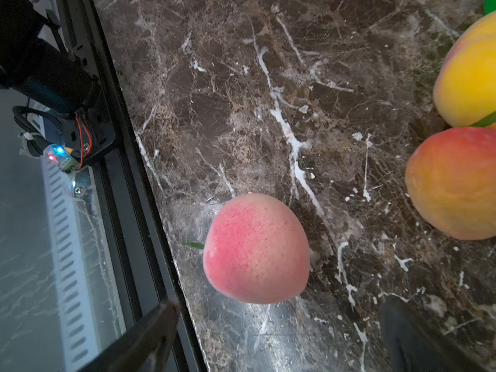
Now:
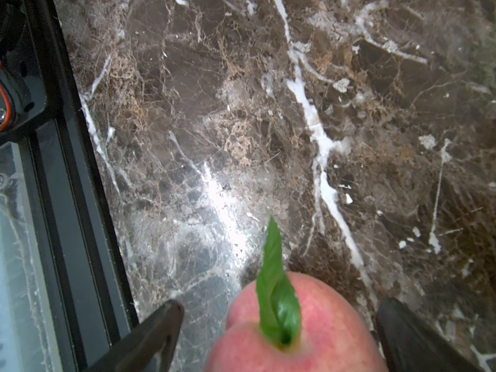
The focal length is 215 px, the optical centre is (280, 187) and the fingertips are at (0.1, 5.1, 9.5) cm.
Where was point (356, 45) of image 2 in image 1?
[311, 85]
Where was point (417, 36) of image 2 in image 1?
[347, 77]
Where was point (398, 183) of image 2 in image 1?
[342, 162]
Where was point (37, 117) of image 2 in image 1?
[108, 147]
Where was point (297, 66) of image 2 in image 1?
[276, 100]
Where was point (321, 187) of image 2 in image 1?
[295, 171]
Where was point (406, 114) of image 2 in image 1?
[343, 121]
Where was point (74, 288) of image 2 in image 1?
[130, 257]
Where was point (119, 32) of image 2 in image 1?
[161, 90]
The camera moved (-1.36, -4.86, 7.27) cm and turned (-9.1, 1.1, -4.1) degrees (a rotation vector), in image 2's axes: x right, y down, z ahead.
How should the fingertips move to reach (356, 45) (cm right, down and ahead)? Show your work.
Match in image 1: (311, 85)
Lens distortion: small
With the camera's turn undone = (311, 85) rotated by (9.1, -1.1, 4.1) degrees = (319, 42)
Disparity in x = 319 - 356 = -37 px
Pixels from centre = 319 - 280 = 39 px
Depth = (focal length · move right - pixels from centre · move ahead) / disparity = (215 · (-1.36) - 39 · 7.27) / (-37) = (-292.4 - 283.53) / (-37) = -575.93 / (-37) = 15.6 cm
Right of the camera ≈ 5.5 cm
Down from the camera ≈ -9.6 cm
Offset = (right, down, depth) - fingertips = (5.5, -9.6, 15.6) - (0.1, 5.1, 9.5) = (5.4, -14.7, 6.1) cm
Is that point where the fingertips would close? no
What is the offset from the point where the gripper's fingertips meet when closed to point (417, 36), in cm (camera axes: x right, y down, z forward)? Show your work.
Match in image 1: (347, 77)
Lens distortion: small
With the camera's turn undone = (347, 77) rotated by (9.1, -1.1, 4.1) degrees = (359, 36)
Disparity in x = 359 - 417 = -58 px
Pixels from centre = 359 - 280 = 79 px
Depth = (focal length · move right - pixels from centre · move ahead) / disparity = (215 · (-1.36) - 79 · 7.27) / (-58) = (-292.4 - 574.33) / (-58) = -866.73 / (-58) = 14.9 cm
Right of the camera ≈ 9.5 cm
Down from the camera ≈ -9.8 cm
Offset = (right, down, depth) - fingertips = (9.5, -9.8, 14.9) - (0.1, 5.1, 9.5) = (9.4, -14.9, 5.4) cm
Is that point where the fingertips would close? no
